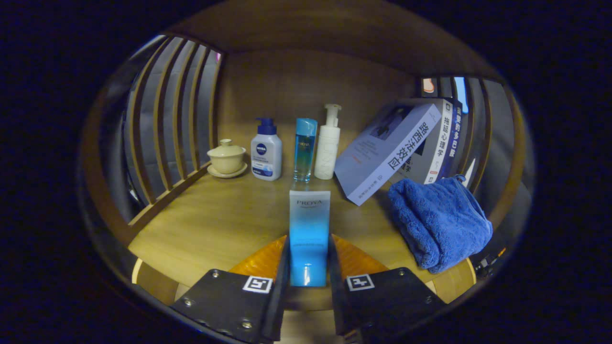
From the look of it, point (x=397, y=192) is 21 cm from the camera.
The distance between the camera and the lidded cream cup at (x=226, y=157) comes out to 27 cm.
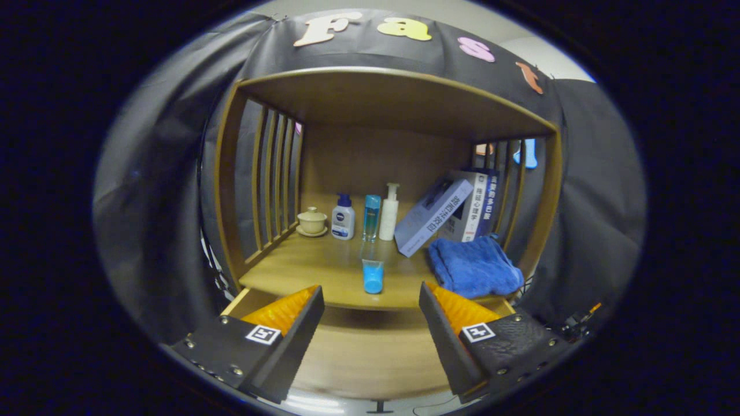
From the look of it, the folded blue towel at (x=474, y=267) is 29 cm from the camera.
The distance between the camera and the blue cap at (x=344, y=200) comes out to 48 cm.
